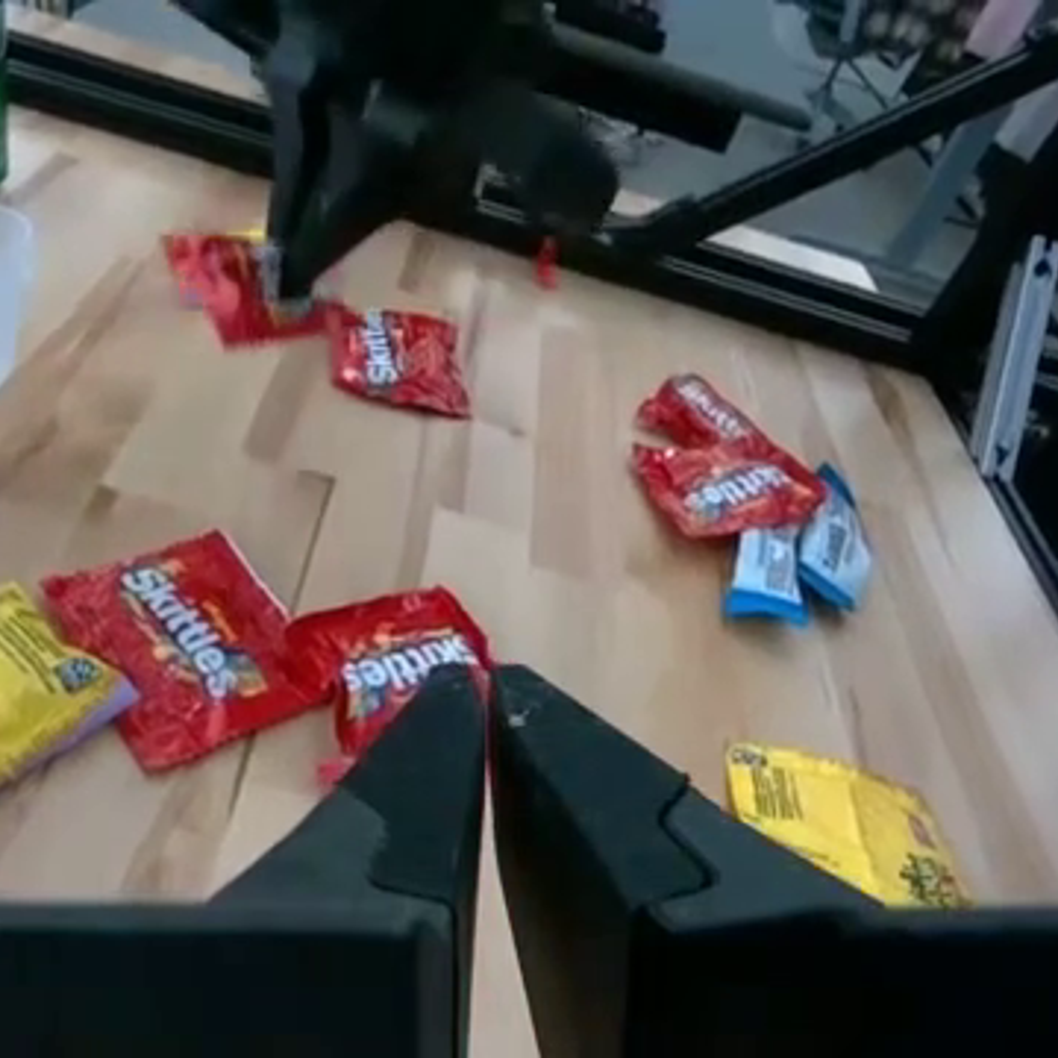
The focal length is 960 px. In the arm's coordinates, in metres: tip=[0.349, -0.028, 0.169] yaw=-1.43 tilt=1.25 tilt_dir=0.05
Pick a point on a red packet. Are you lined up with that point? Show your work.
Red packet: pixel (389, 662)
Spot straight below the gripper: below the image
Offset right in the image ≈ 0.025 m
Offset up in the image ≈ 0.151 m
Image right, in the arm's axes = (cos(yaw), sin(yaw)) = (cos(-1.43), sin(-1.43)) = (0.140, -0.990)
Image up, in the arm's axes = (-sin(yaw), cos(yaw)) = (0.990, 0.140)
Move = offset right * image right + offset up * image up = 0.025 * (0.140, -0.990) + 0.151 * (0.990, 0.140) = (0.153, -0.004) m
New position = tip + move = (0.349, -0.028) + (0.153, -0.004) = (0.502, -0.032) m
Length of the move = sqrt(0.153^2 + (-0.004)^2) = 0.153 m
Lined up (within 0.02 m)? 0.153 >= 0.02, so no
